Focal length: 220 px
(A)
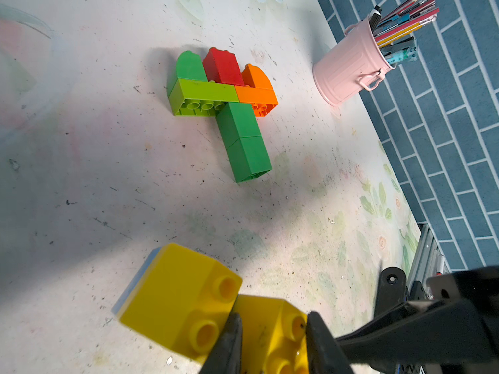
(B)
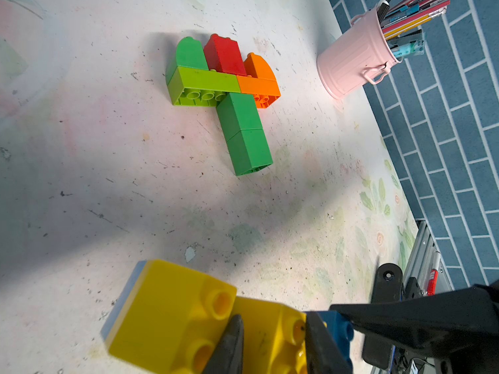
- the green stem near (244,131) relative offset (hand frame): Left by 3.1 cm, up by 3.4 cm, forward by 17.4 cm
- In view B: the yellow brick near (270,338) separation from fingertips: 1.4 cm
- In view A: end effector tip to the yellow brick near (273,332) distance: 1.5 cm
